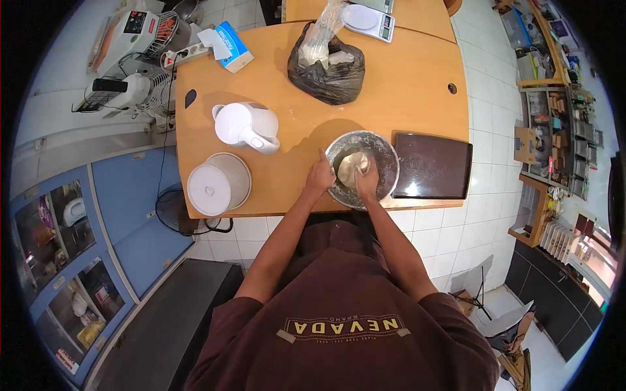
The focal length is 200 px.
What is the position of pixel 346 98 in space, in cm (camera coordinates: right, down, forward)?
(9.3, -33.2, 57.2)

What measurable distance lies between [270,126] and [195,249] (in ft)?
4.645

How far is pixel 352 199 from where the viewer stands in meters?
0.664

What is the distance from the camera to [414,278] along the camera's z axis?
1.214 ft

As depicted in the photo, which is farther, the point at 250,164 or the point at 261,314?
the point at 250,164

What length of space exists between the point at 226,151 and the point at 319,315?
617 mm

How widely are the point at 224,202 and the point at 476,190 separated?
2.031m

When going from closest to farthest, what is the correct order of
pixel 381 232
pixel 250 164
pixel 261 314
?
1. pixel 261 314
2. pixel 381 232
3. pixel 250 164

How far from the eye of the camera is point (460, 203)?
70.2cm

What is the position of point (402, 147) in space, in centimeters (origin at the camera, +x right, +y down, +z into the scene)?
(30.1, -19.3, 64.1)

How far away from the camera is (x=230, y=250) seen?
5.681 ft

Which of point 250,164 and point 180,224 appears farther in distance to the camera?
point 180,224

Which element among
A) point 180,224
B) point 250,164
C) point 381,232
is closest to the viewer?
point 381,232

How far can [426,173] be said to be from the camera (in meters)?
0.668

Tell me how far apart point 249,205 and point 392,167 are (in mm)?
514

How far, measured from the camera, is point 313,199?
0.508 meters

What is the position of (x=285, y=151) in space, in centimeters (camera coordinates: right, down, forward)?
(-10.7, -17.6, 66.1)

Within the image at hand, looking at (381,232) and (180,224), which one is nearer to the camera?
(381,232)

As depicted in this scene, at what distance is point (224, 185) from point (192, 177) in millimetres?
118

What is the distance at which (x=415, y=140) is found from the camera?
63.5 cm

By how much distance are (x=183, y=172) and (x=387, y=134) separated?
80.8 cm

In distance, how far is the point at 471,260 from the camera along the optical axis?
1.666 m

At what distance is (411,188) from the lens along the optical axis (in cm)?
69.4
